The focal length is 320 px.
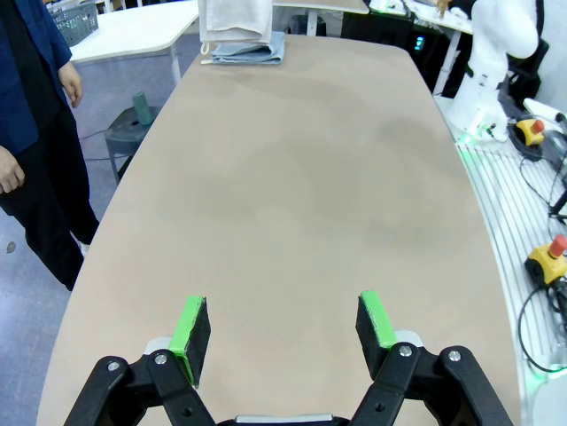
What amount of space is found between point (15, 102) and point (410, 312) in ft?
3.00

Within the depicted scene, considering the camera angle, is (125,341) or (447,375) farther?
(125,341)

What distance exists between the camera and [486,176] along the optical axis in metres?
0.72

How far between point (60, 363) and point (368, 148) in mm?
577

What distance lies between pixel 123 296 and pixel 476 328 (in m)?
0.46

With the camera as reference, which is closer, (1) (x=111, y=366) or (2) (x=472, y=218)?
(1) (x=111, y=366)

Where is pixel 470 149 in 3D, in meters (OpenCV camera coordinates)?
(0.530, -0.196, 0.782)

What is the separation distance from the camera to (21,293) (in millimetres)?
1237

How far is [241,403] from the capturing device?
0.30m

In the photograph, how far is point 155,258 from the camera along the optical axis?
15.84 inches

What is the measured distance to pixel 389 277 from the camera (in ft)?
1.29

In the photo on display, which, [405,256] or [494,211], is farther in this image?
[494,211]

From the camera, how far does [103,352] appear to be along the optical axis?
321 millimetres

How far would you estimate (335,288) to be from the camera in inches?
15.13

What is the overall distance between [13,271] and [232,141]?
163.0 centimetres

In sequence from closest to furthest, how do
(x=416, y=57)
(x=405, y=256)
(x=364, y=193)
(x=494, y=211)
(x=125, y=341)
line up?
(x=125, y=341) < (x=405, y=256) < (x=364, y=193) < (x=494, y=211) < (x=416, y=57)

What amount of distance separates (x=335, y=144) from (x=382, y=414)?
1.689 ft

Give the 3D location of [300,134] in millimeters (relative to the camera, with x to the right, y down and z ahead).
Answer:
(34, -152, 561)

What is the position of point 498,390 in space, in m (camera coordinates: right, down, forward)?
(0.268, 0.212, 0.293)

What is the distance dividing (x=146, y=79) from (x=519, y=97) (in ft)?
11.78

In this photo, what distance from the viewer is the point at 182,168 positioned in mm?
506

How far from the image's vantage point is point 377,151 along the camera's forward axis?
1.777 feet

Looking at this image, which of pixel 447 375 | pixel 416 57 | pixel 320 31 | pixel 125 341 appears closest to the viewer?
pixel 447 375
